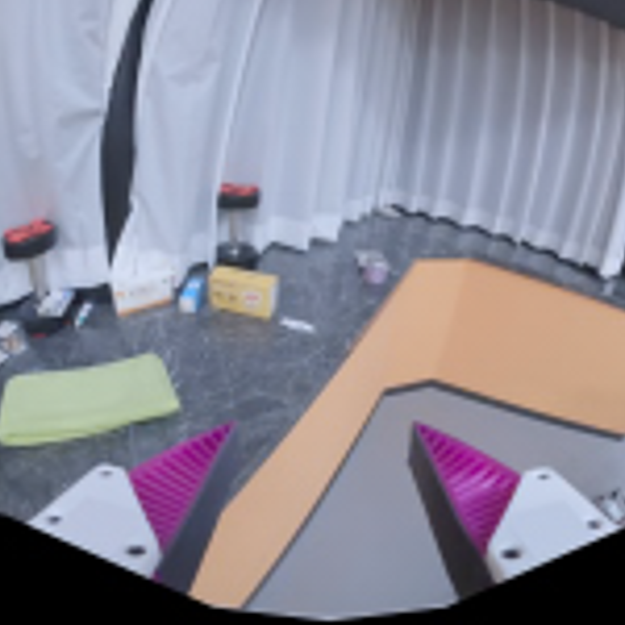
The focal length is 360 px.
Seen from the camera, the spot at (302, 218) lies at a depth of 4.3 ft.
The spot at (560, 252) is at a depth of 6.0 ft.
The spot at (302, 539) and the spot at (377, 485) differ in depth, and the closer of them is the spot at (302, 539).
